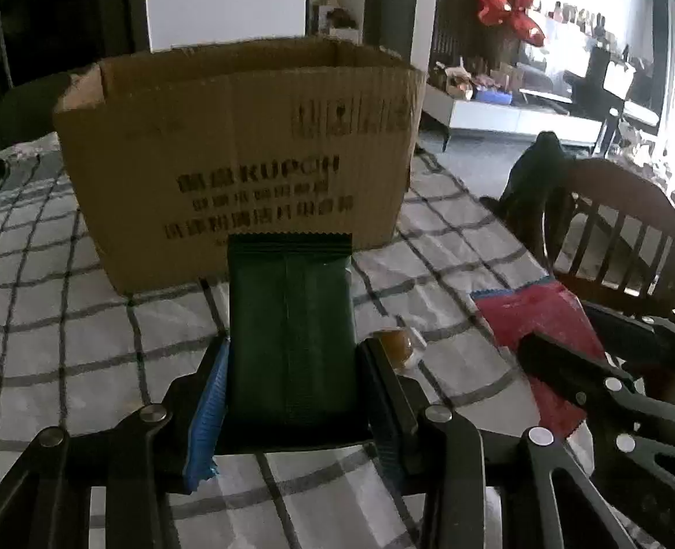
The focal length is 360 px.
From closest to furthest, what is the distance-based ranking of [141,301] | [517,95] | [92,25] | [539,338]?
[539,338] → [141,301] → [92,25] → [517,95]

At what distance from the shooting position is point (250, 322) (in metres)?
0.121

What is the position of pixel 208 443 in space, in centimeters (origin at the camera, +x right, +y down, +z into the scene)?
(-3.2, 4.4, 8.0)

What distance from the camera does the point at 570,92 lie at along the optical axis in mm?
2530

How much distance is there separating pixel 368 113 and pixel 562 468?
0.202 metres

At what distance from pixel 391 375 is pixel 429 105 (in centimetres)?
244.4

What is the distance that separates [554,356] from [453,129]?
7.443 ft

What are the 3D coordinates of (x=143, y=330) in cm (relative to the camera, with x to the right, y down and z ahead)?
(-13.0, 4.0, 21.4)

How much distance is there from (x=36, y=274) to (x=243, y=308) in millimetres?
255

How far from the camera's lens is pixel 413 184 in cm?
38.2

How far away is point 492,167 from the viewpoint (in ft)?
6.891

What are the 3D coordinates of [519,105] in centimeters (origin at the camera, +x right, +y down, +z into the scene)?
(133.7, -116.5, 210.5)

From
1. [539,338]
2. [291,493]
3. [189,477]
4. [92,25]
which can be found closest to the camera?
[189,477]

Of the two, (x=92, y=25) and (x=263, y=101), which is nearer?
(x=263, y=101)

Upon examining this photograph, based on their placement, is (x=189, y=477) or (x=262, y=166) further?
(x=262, y=166)

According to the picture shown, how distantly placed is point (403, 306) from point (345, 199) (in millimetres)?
86

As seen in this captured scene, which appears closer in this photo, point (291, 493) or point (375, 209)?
point (291, 493)

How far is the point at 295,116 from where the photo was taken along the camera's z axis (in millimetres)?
186

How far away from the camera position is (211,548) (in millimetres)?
128

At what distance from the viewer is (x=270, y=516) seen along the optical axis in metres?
0.145

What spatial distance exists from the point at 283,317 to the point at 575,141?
3.418 meters

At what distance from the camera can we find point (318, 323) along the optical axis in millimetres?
124

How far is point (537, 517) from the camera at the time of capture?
0.163 ft
